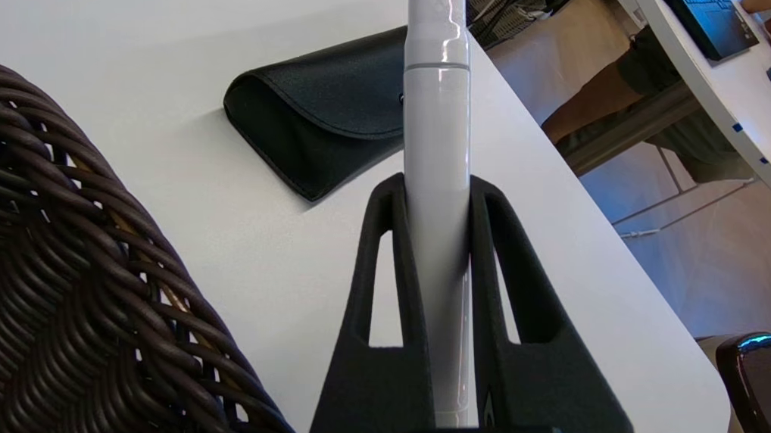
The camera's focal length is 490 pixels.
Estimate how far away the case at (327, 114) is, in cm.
26.9
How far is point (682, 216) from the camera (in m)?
2.368
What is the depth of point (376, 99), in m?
0.288
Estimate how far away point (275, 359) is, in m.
0.220
